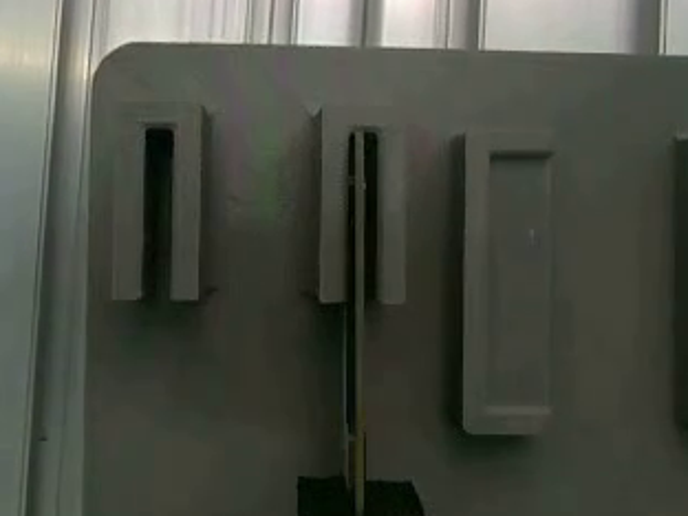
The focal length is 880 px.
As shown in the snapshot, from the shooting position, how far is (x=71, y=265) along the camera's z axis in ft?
0.592

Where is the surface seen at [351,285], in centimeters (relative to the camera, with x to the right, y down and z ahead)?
(0.1, 0.5, 16.1)

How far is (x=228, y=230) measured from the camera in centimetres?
17.4

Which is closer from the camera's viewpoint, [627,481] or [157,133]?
[157,133]

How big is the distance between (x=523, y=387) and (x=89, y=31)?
0.375ft

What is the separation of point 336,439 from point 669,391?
0.225 ft

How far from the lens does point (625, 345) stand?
183 mm

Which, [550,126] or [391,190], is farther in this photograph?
[550,126]

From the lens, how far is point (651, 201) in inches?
7.14

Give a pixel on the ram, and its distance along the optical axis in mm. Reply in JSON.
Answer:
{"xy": [356, 294], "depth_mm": 160}

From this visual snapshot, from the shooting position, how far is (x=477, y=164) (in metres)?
0.170

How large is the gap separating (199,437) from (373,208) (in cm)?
5.9

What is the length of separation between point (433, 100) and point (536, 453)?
7.4 centimetres

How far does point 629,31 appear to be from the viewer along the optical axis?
19.0 cm

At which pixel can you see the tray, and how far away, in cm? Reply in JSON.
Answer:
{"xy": [232, 382], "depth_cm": 17.6}

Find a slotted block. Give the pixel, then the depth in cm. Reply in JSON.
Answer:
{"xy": [384, 208], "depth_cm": 15.6}

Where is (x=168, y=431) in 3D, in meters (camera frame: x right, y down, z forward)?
(-0.035, 0.034, 0.176)

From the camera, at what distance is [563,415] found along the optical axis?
183mm

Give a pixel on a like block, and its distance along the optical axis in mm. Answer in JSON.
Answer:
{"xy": [131, 208], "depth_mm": 158}

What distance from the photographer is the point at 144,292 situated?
6.35 inches

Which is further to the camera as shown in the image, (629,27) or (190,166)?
(629,27)
